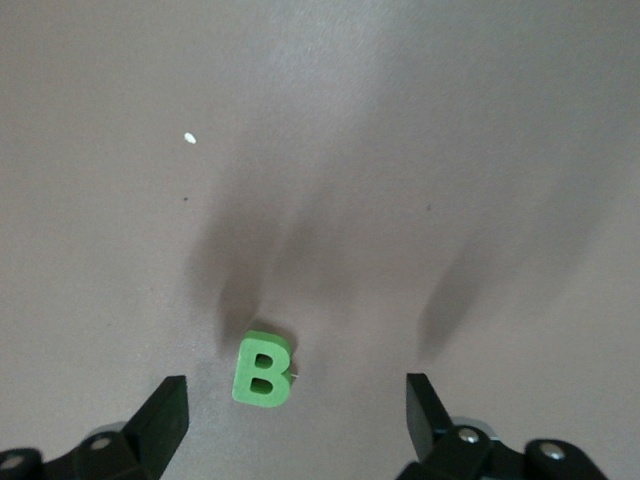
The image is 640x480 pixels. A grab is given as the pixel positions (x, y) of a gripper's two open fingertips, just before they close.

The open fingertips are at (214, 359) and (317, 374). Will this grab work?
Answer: Yes

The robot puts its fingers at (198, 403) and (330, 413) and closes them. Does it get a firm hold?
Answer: No

